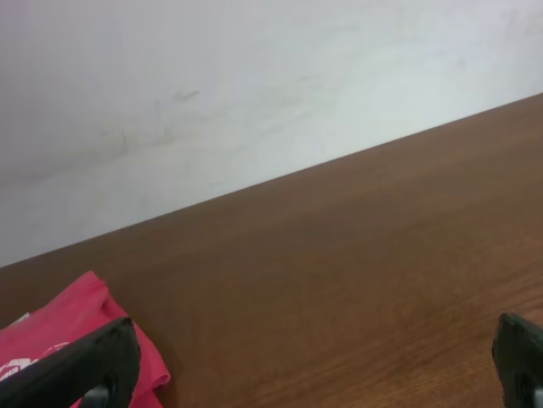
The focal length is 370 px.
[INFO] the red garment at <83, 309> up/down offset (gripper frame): down: 181 millimetres
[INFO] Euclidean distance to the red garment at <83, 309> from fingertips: 362 millimetres
